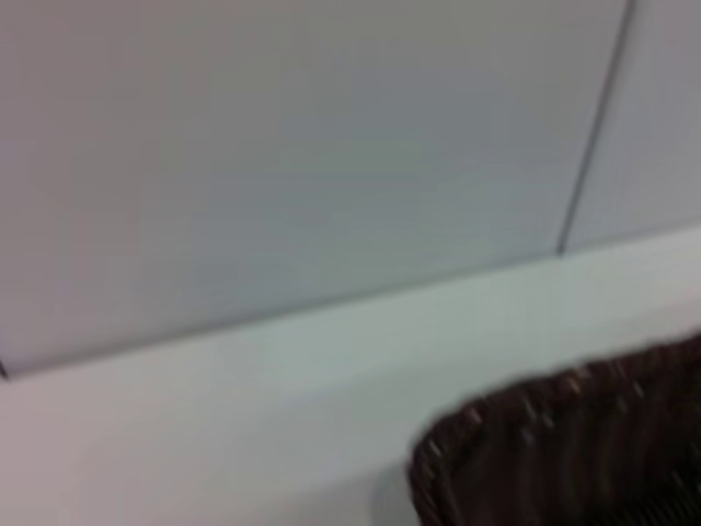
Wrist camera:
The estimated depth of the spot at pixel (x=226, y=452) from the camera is 38.0cm.
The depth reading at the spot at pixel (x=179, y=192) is 37.8cm.
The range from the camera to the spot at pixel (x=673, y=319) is 45.4cm.
